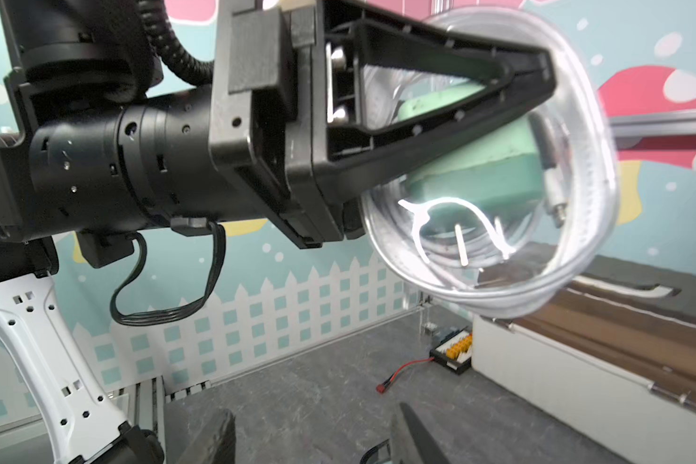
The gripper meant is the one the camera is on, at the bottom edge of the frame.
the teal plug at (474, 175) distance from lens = 10 cm
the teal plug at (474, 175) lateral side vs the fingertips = right
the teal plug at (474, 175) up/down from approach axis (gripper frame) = up by 6 cm
